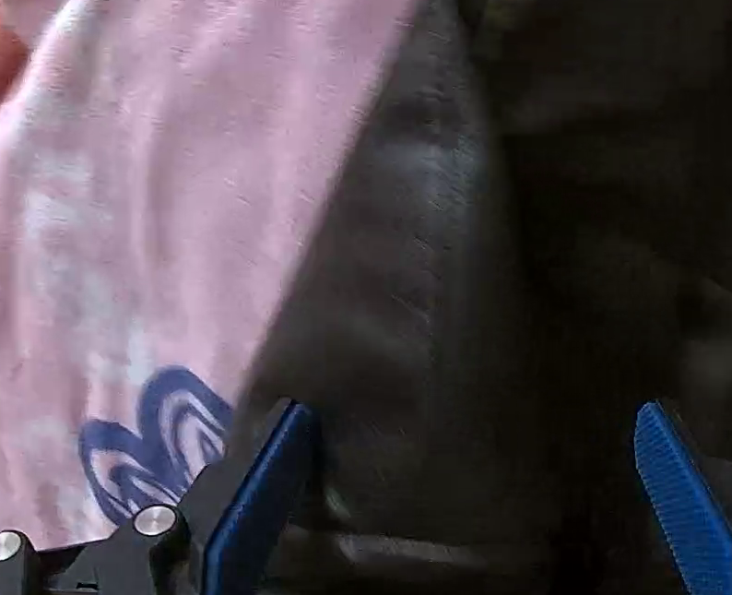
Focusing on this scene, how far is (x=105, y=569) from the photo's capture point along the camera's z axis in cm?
7.0

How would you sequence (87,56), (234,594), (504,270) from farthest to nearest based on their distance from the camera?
1. (87,56)
2. (504,270)
3. (234,594)

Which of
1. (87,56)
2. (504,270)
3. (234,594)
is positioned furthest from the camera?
(87,56)

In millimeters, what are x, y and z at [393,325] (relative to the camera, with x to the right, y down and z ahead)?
(5, 5, 114)

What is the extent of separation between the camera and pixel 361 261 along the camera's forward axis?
11.9 centimetres

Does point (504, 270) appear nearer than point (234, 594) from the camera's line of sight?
No

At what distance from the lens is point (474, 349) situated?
0.109 metres

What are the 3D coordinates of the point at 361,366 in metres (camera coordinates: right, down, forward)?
(-0.001, 0.014, 0.117)

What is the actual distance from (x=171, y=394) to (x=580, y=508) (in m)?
0.123

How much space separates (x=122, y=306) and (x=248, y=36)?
9.1 cm

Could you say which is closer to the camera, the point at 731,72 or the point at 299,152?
the point at 731,72

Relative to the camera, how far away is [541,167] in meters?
0.115

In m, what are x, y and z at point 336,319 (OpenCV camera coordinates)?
(-0.006, 0.005, 0.121)

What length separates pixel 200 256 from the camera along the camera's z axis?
15.7cm

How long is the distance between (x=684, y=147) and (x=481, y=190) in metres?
0.048

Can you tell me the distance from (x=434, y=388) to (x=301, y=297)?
37mm

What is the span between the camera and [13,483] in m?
0.215

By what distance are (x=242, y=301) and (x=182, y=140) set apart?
48 millimetres

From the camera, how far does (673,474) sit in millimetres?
87

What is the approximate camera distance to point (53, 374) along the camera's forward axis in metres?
0.188

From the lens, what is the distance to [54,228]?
0.581ft

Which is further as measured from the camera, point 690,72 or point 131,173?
point 131,173

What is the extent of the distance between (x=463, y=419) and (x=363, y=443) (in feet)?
0.072
